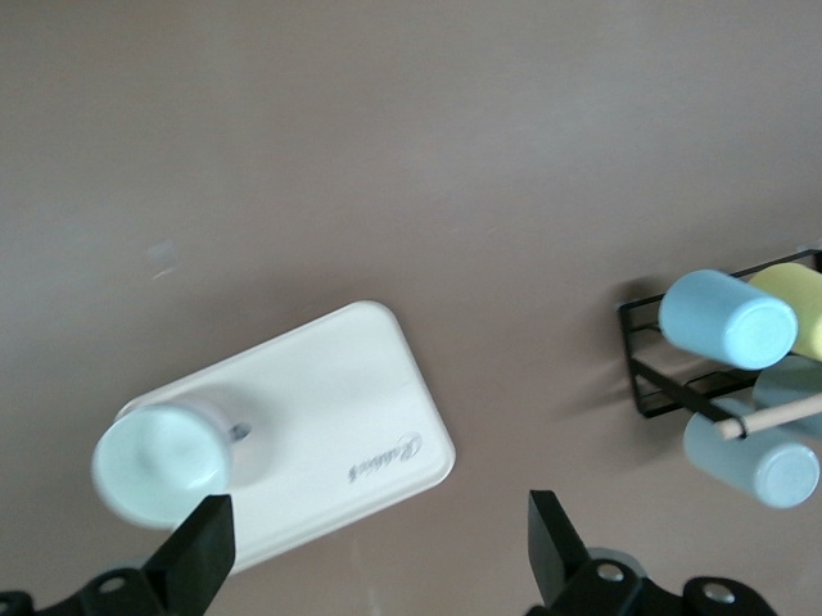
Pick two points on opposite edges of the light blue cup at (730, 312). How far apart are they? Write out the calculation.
Actual span ≈ 6.8 cm
Edges: (714, 358), (743, 281)
Span in the image = √((743 − 714)² + (358 − 281)²) = 82 px
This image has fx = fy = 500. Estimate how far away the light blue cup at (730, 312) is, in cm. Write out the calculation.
Distance = focal length × actual span ÷ span in the image = 500 × 6.8 ÷ 82 = 41.5 cm
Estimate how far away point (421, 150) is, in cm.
47.9
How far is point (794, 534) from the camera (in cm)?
60.4
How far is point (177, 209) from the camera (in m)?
0.47
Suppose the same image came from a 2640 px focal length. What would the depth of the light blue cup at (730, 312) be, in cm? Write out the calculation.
Distance = focal length × actual span ÷ span in the image = 2640 × 6.8 ÷ 82 = 218.9 cm
